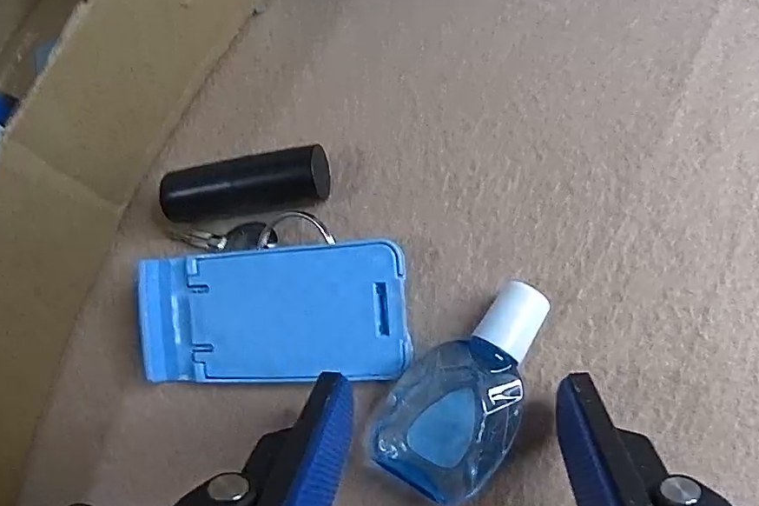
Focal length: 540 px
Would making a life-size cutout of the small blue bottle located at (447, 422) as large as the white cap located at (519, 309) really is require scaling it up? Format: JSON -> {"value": "no"}
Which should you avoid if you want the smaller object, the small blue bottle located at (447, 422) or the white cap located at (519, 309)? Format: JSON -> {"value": "the small blue bottle"}
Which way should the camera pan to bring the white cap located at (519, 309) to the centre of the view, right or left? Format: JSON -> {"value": "right"}
